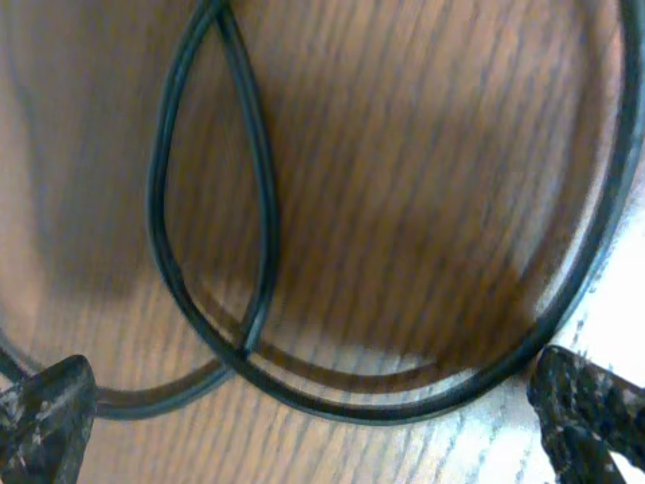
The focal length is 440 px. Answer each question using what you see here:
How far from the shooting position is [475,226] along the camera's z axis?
9.6 cm

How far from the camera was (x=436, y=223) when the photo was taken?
9.7 cm

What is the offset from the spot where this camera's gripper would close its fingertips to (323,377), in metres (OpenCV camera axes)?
(0.004, 0.000, 0.017)

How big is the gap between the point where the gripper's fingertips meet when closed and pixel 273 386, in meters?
0.021

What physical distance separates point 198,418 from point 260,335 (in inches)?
1.36

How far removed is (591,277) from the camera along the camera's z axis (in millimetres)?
93

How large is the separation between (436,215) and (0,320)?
5.29 inches

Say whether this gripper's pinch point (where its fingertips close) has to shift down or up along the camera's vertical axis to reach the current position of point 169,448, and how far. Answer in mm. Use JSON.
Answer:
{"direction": "down", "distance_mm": 27}

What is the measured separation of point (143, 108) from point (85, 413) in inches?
2.80

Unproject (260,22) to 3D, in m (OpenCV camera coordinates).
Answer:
(-0.014, -0.049, 0.095)

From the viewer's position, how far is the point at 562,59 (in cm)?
8.5

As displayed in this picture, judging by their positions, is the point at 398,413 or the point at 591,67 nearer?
the point at 591,67

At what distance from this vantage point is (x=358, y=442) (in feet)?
0.373

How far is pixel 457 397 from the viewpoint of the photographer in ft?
0.343

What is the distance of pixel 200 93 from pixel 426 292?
7.0 cm

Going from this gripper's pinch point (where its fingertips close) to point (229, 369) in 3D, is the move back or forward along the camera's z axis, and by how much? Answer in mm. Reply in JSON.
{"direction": "forward", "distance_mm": 22}

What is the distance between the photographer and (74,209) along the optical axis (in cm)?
11.6

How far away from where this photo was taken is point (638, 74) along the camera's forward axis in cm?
8.3

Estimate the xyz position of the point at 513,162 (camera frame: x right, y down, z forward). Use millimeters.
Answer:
(39, -16, 91)

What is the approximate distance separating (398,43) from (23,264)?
12.0 cm

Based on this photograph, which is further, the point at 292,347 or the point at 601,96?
the point at 292,347

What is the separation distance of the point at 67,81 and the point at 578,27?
116 millimetres

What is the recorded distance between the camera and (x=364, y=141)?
9.6cm

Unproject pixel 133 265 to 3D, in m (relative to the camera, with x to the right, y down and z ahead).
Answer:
(-0.051, 0.006, 0.116)
